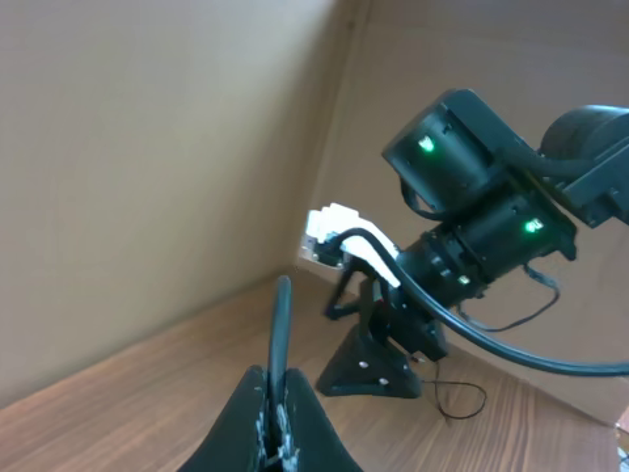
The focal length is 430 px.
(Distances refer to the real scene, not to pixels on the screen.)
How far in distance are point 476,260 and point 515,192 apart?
5.1cm

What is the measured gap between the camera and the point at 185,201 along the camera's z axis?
0.755 metres

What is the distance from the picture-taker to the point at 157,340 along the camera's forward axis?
78.9 centimetres

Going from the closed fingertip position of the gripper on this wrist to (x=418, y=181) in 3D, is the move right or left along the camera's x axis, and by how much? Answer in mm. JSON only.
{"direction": "right", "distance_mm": 79}

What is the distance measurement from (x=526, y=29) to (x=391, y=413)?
75.6 centimetres

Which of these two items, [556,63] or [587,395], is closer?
[556,63]

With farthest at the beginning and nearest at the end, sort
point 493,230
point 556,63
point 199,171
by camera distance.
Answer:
1. point 556,63
2. point 199,171
3. point 493,230

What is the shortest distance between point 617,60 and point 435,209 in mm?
701

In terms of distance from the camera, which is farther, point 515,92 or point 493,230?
point 515,92

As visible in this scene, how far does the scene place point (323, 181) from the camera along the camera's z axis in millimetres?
1136

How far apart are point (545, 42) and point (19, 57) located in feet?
2.814

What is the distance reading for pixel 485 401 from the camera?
87.0 cm

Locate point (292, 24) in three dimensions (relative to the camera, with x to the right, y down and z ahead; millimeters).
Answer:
(-43, -408, 816)

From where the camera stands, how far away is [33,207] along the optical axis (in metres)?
0.517

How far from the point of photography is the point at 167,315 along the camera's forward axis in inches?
32.97

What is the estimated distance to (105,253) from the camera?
0.647m

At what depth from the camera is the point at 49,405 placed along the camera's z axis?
1.967 ft

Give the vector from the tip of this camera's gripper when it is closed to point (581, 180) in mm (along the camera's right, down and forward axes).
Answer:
(161, -66, 160)

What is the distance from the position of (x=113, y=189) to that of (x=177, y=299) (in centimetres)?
30.9

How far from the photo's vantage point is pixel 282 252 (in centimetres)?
114.9

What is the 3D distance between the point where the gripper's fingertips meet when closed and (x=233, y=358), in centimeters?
74.6

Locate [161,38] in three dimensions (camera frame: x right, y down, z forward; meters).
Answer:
(-0.216, -0.279, 0.583)

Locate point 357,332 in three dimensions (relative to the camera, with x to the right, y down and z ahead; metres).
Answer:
(0.029, 0.067, 0.299)

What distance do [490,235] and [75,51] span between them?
1.644 ft

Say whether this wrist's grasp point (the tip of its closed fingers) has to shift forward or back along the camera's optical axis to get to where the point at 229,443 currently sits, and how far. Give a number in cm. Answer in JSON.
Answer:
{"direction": "back", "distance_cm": 3.5}

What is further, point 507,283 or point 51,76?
point 507,283

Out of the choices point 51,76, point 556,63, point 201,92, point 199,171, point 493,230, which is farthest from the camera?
point 556,63
